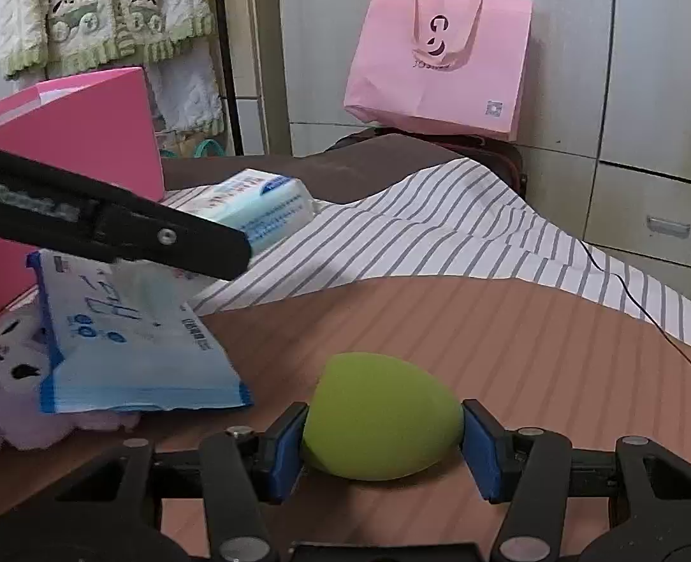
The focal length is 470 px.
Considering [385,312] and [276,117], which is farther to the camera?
[276,117]

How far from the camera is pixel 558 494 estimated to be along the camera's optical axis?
0.222 ft

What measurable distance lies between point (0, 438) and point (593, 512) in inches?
8.69

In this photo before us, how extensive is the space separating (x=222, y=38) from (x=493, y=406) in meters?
0.858

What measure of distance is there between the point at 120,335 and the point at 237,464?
4.14 inches

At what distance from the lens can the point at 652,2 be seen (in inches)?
23.67

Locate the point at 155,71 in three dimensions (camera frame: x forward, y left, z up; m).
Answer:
(1.151, 0.532, 0.578)

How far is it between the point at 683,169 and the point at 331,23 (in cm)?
77.6

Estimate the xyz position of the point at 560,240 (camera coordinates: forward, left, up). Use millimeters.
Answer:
(303, -147, 29)

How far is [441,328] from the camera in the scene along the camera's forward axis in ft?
0.707

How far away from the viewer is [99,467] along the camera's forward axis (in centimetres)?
7.6

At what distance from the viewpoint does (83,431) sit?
0.172m

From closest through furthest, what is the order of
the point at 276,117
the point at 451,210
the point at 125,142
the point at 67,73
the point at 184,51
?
1. the point at 125,142
2. the point at 451,210
3. the point at 67,73
4. the point at 184,51
5. the point at 276,117

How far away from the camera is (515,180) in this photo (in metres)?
0.767

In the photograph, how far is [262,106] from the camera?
1.239 meters

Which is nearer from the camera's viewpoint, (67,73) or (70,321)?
(70,321)

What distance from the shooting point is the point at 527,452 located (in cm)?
9.5

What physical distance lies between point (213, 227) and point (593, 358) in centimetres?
16.8

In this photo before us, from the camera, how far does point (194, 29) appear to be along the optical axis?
102.9 centimetres

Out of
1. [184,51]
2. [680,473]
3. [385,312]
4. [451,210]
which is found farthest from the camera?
[184,51]

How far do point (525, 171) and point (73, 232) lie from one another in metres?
0.929

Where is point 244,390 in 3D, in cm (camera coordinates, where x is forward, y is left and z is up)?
(18.6, 4.1, -4.4)

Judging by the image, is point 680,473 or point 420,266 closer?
point 680,473
